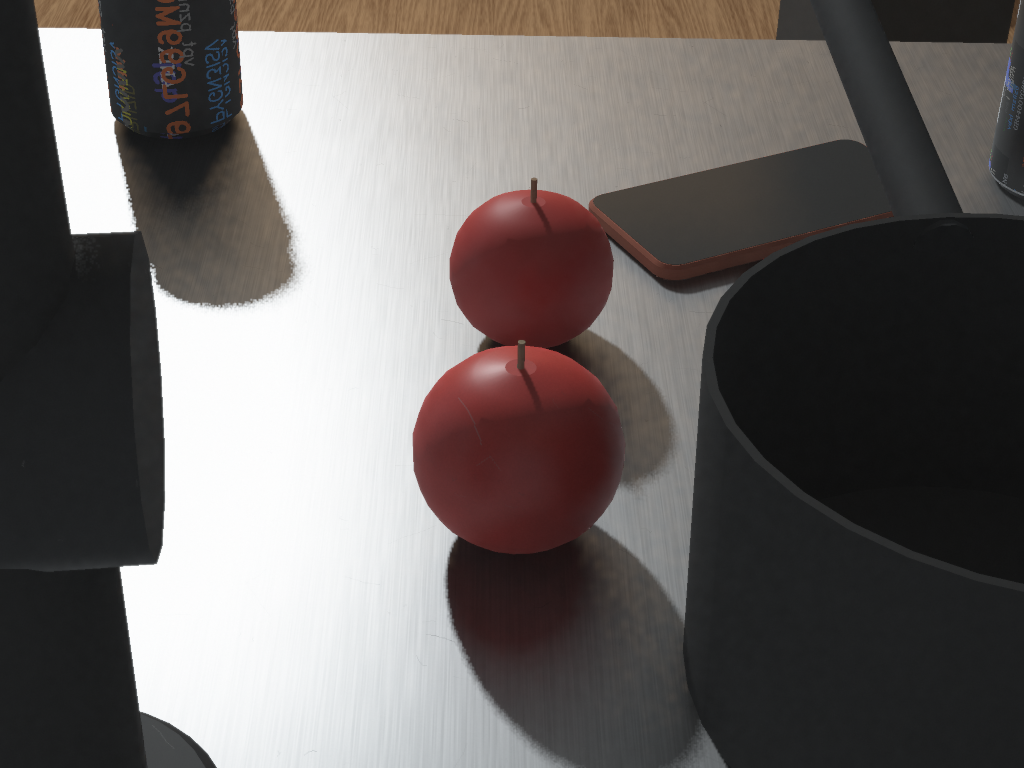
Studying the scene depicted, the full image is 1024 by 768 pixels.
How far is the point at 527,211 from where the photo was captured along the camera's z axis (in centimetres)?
69.0

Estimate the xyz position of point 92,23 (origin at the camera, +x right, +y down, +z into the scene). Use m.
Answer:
(-0.766, -0.658, 3.163)

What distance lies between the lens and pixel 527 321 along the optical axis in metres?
0.688

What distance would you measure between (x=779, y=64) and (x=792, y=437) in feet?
1.364

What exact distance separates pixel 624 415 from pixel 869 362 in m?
0.112

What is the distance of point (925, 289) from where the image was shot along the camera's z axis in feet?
1.951

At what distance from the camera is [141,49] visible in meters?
0.843

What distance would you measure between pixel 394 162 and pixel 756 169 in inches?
7.01

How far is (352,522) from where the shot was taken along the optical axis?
0.622 meters

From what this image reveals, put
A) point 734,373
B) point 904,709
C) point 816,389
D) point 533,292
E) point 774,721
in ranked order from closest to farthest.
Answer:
point 904,709 → point 774,721 → point 734,373 → point 816,389 → point 533,292

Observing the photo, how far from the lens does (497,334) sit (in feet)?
2.293

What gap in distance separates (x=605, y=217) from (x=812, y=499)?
0.368 meters

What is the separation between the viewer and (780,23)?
232.4 cm

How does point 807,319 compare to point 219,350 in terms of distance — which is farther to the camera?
point 219,350

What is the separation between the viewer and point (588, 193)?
2.743ft

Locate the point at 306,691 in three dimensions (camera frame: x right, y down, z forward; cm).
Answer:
(-6.5, 9.8, 55.0)

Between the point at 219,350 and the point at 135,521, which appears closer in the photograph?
the point at 135,521
